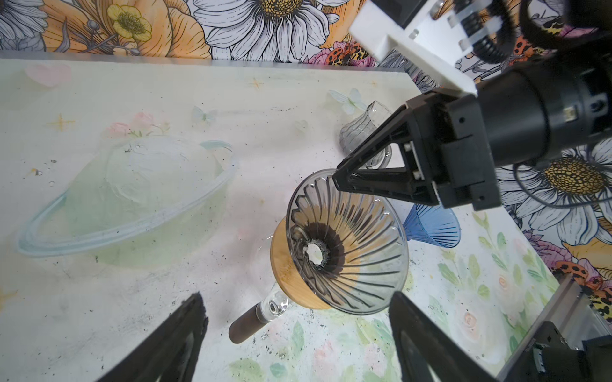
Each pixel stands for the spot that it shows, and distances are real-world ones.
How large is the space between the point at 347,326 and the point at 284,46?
57.7 centimetres

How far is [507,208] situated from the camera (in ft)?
2.14

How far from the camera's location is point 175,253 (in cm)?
28.8

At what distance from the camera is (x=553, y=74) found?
11.8 cm

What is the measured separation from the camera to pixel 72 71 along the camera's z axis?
35.2cm

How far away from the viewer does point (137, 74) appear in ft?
1.28

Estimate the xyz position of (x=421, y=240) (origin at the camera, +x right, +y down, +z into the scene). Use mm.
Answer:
(219, 94, 382)

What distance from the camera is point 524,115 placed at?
0.12 meters

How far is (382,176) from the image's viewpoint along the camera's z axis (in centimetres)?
18.7

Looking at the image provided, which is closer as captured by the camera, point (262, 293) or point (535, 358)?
point (262, 293)

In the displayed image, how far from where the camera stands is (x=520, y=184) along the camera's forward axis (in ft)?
1.86

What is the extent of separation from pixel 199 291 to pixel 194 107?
297mm

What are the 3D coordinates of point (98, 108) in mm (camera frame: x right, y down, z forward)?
(-316, -111, 339)

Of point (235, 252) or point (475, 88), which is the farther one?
point (235, 252)

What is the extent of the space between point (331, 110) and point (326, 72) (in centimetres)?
13.6

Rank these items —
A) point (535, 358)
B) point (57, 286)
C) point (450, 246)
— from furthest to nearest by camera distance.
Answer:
point (535, 358) > point (450, 246) > point (57, 286)

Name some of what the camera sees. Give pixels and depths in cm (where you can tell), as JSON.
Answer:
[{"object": "clear glass cup", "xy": [364, 132]}, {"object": "carafe handle", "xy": [252, 321]}, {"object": "wooden collar", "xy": [280, 264], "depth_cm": 20.7}]

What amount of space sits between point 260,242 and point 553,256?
0.80 metres
